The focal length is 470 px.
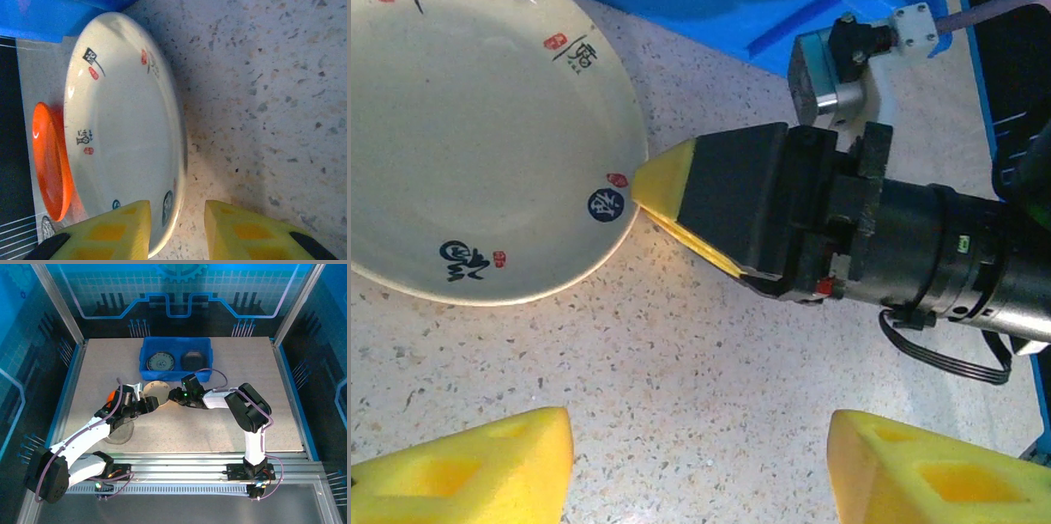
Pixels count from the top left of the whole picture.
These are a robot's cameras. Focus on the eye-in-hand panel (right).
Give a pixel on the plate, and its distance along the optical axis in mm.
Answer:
(454, 158), 186 mm

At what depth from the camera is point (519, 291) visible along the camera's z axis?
179 millimetres

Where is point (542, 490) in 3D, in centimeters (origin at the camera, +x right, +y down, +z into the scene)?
(-2.7, 3.9, 7.8)

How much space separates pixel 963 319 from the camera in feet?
0.65

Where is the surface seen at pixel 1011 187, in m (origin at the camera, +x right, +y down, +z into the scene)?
(0.120, -0.029, 0.181)

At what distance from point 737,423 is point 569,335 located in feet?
0.37

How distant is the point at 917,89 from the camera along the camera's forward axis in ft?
1.67

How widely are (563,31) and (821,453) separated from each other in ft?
0.95

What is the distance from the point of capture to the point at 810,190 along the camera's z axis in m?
0.18

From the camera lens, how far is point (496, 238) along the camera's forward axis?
0.19 m

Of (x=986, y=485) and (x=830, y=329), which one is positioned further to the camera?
(x=830, y=329)

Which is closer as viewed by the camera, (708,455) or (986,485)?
(986,485)

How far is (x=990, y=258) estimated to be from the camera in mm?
186

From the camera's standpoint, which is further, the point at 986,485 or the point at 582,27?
the point at 582,27

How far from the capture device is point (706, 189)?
0.18 m

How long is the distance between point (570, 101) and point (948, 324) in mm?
416

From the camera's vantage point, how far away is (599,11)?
0.25 meters

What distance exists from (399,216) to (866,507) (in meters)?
0.18
